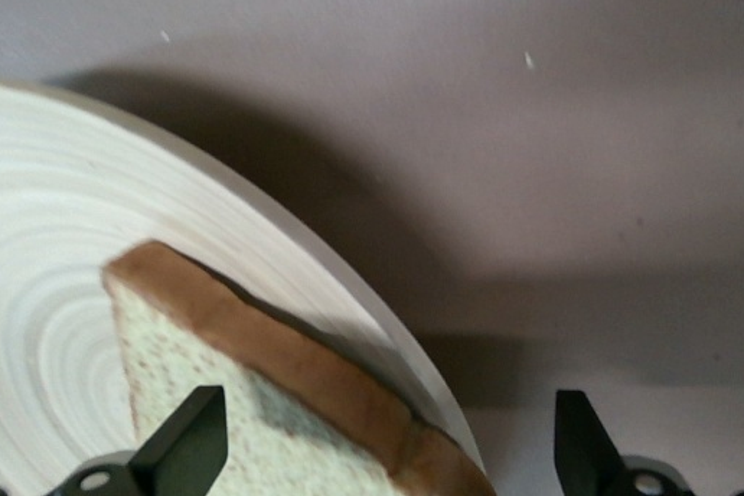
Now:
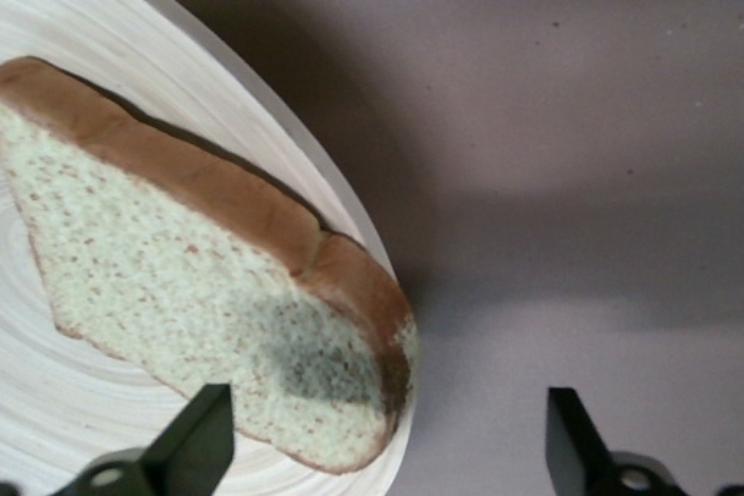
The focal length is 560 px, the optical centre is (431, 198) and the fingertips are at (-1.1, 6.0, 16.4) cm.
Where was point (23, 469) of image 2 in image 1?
out of view
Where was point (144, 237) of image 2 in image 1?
[243, 416]
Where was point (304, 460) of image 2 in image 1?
out of view
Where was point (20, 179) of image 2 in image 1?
[132, 348]
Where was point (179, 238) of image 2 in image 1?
[278, 424]
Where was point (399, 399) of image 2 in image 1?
out of view
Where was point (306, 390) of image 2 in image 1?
out of view
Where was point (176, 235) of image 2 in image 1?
[276, 421]
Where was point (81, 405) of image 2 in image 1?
out of view
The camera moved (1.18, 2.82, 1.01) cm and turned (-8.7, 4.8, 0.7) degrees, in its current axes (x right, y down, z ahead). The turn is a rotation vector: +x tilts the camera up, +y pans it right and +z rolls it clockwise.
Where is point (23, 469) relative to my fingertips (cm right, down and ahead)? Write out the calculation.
In image 1: out of view, so can't triangulate
Estimated depth ≈ 28.9 cm
Right of the camera ≈ -21.3 cm
Down from the camera ≈ 14.2 cm
Offset = (right, down, depth) - fingertips = (-21.3, 14.2, 28.9) - (-1.1, 6.0, 16.4) = (-20.2, 8.2, 12.5) cm
Between the fingers? no
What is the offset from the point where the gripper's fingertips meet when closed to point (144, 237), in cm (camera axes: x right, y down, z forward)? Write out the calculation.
In image 1: (243, 416)
Lens distortion: small
Without the rotation = (243, 416) rotated by (8.7, -4.8, -0.7) degrees = (201, 330)
Parallax in y = 330 - 237 = 93 px
Pixels from centre = 330 - 198 = 132 px
Depth = (focal length · move down - pixels from centre · move ahead) / parallax = (560 · 2.82 - 132 · 1.01) / 93 = (1579.2 - 133.32) / 93 = 1445.88 / 93 = 15.5 cm
Right of the camera = (x - centre x) · depth / focal length = (144 - 431) · 15.5 / 560 = -7.9 cm
Down from the camera = (y - centre y) · depth / focal length = (237 - 198) · 15.5 / 560 = 1.1 cm
Offset = (right, down, depth) - fingertips = (-7.9, 1.1, 15.5) - (-1.1, 6.0, 16.4) = (-6.8, -4.9, -0.9) cm
Between the fingers? no
